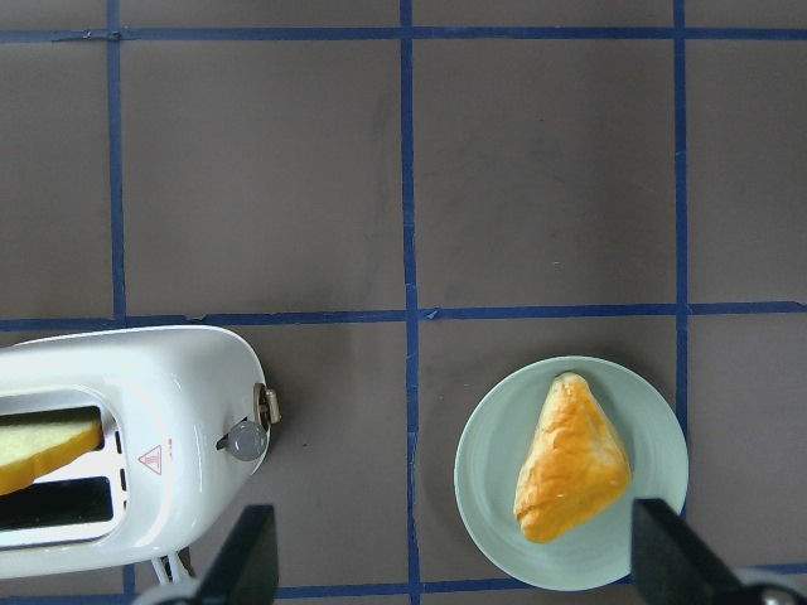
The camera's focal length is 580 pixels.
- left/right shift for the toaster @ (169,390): left by 15.0 centimetres
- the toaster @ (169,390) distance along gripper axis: 17.9 centimetres
